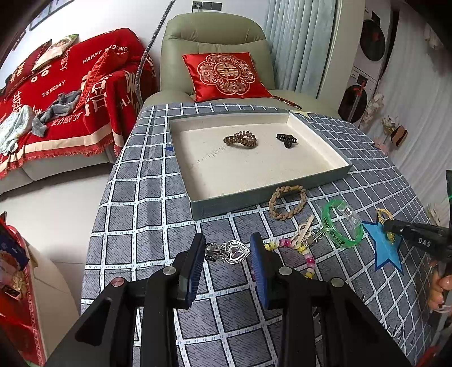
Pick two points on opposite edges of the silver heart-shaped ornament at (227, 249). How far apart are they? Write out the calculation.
Physical size ≈ 1.6 cm
Opposite edges: (226, 262), (229, 240)
Apparent size = √((229 − 226)² + (262 − 240)²) = 22 px
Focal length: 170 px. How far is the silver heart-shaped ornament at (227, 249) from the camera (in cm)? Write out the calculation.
Depth = focal length × physical size / apparent size = 170 × 1.6 / 22 = 12.4 cm
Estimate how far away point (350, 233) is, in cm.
20.1
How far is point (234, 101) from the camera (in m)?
0.734
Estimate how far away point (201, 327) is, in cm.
12.2
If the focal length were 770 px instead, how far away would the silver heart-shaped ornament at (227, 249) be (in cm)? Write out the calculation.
Depth = focal length × physical size / apparent size = 770 × 1.6 / 22 = 56.0 cm
